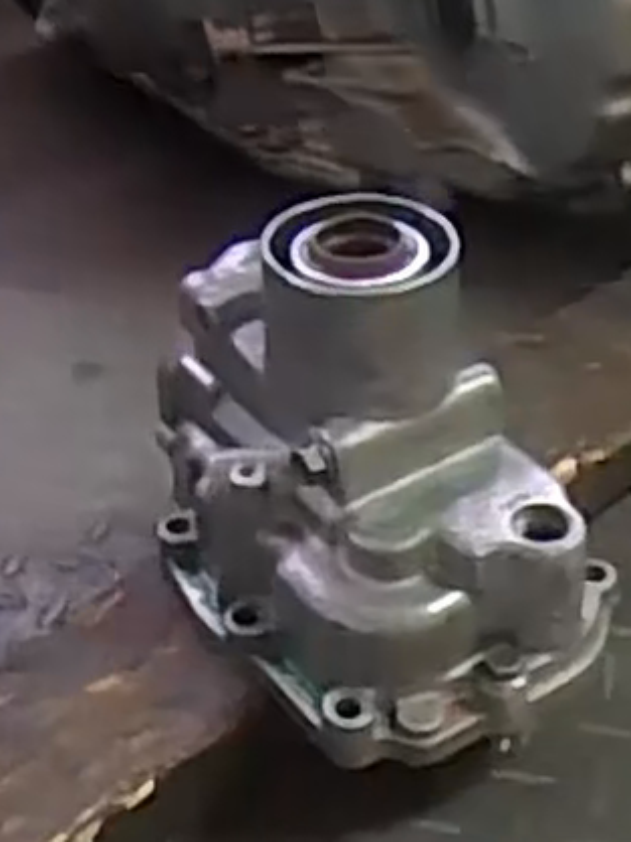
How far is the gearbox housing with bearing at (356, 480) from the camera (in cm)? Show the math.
Edge pixels: (268, 221), (509, 746)
Actual span ~ 20.0 cm
Span in the image = sqrt((509 - 268)**2 + (746 - 221)**2) = 578 px
Focal length ~ 1460 px
Depth = focal length * actual span / span in the image = 1460 * 20.0 / 578 = 50.5 cm
